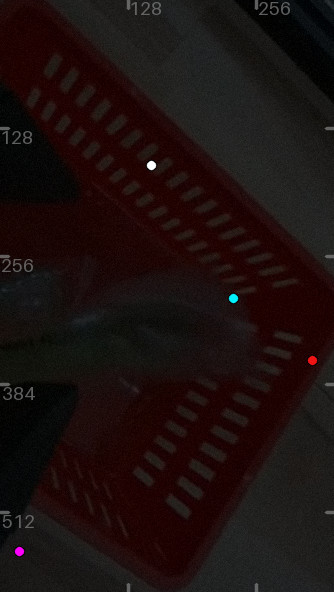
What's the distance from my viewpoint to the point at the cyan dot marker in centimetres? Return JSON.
{"value_cm": 21.5}
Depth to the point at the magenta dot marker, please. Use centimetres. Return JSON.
{"value_cm": 21.0}
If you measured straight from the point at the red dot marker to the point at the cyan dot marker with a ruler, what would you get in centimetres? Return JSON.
{"value_cm": 3.9}
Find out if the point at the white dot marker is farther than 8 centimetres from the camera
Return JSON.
{"value": true}
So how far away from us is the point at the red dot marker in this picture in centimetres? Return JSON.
{"value_cm": 19.2}
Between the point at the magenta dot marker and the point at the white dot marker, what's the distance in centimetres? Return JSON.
{"value_cm": 14.9}
